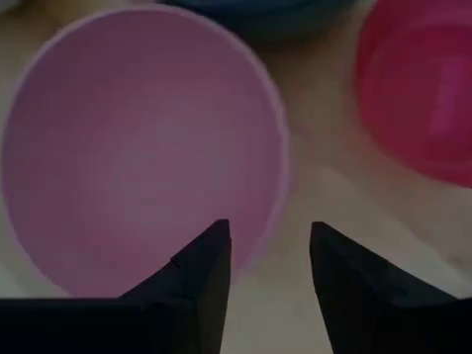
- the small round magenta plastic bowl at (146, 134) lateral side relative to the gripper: Left.
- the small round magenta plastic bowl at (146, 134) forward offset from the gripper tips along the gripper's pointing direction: 0.114 metres.
